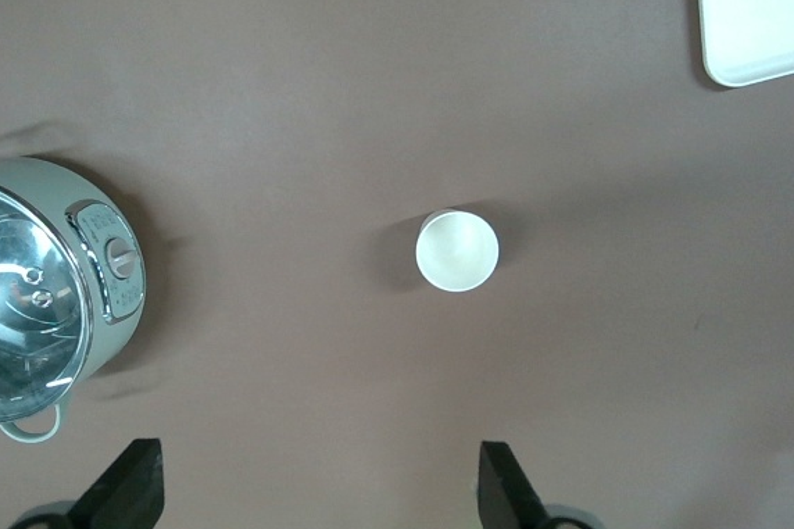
Where does the cup at pixel <455, 253> sit laterally compared with the fingertips?
Answer: Right: 10.5 centimetres.
how far do I still have to push forward to be even with the cup at pixel <455, 253>
Answer: 34.6 centimetres.
What's the image-vertical offset of the cup at pixel <455, 253> from the gripper's line in the wrist camera?
Answer: Up: 4.5 centimetres.
